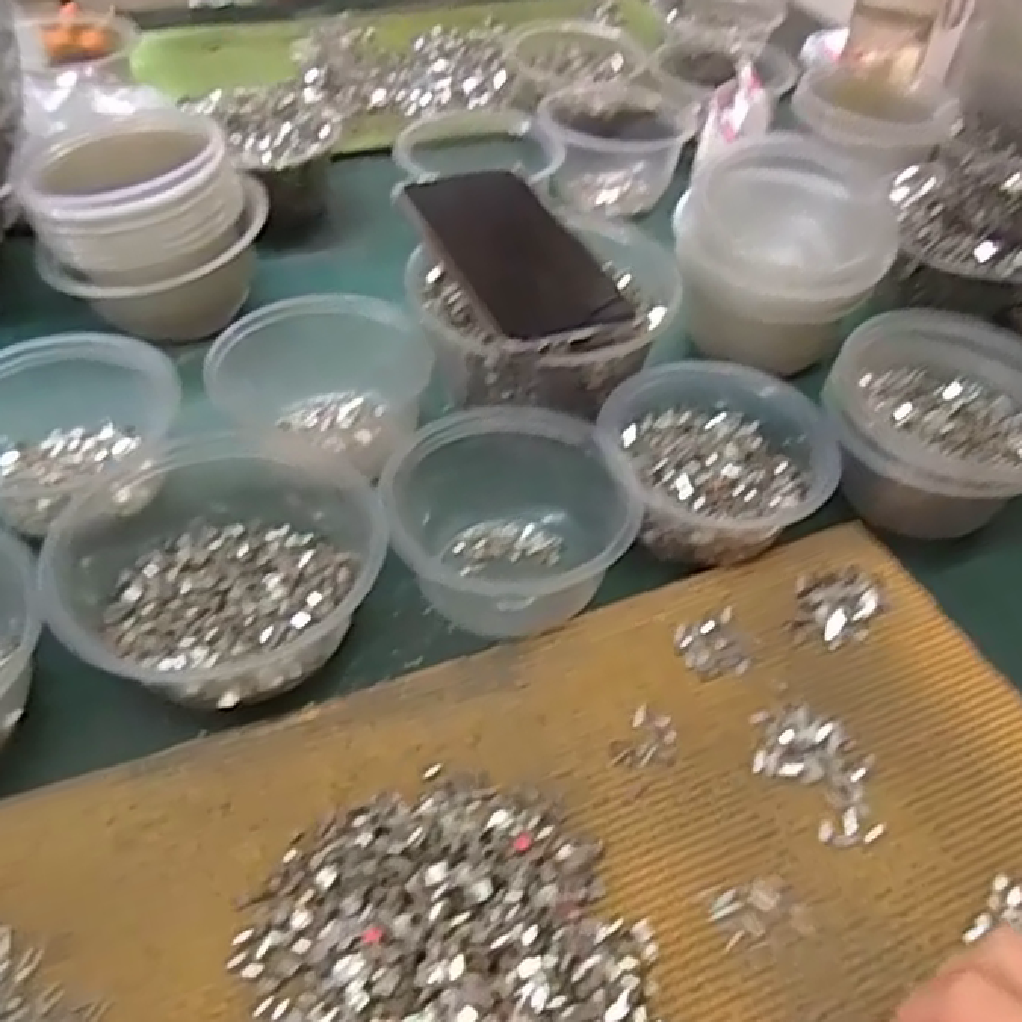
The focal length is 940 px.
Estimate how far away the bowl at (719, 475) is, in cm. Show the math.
Opposite edges: (597, 425), (829, 425)
True size ≈ 11.7 cm
Size in pixels = 829 - 597 = 232 px
Distance from the camera = focal length · true size / size in pixels = 940 · 11.7 / 232 = 47.4 cm
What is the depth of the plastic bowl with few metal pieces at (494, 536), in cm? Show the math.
Opposite edges: (383, 511), (643, 511)
True size ≈ 12.6 cm
Size in pixels = 643 - 383 = 260 px
Distance from the camera = focal length · true size / size in pixels = 940 · 12.6 / 260 = 45.6 cm
